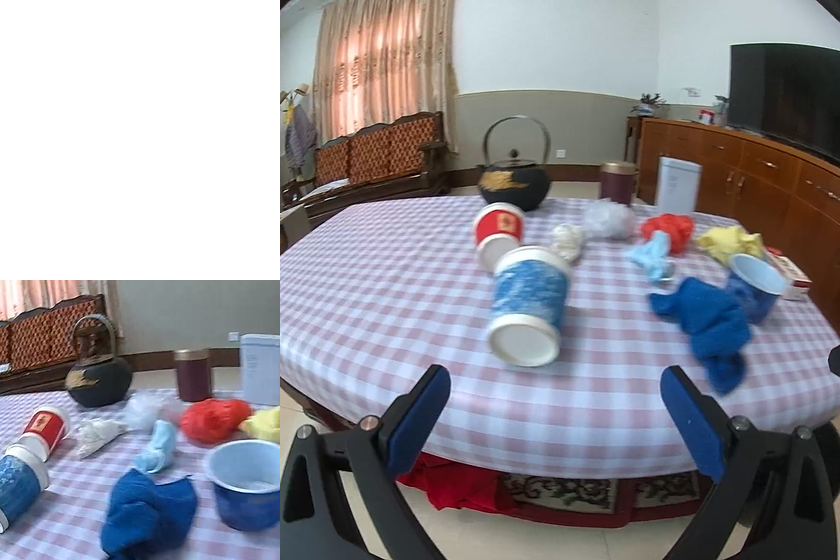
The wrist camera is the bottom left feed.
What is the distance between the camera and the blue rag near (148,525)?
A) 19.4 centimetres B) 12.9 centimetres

A

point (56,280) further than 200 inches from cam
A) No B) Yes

A

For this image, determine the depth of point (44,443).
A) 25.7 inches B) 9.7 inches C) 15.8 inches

C

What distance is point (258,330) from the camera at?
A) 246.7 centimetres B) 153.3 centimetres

A

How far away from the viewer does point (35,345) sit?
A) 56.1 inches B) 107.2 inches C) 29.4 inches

B

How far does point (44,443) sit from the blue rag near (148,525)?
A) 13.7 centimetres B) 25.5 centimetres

B

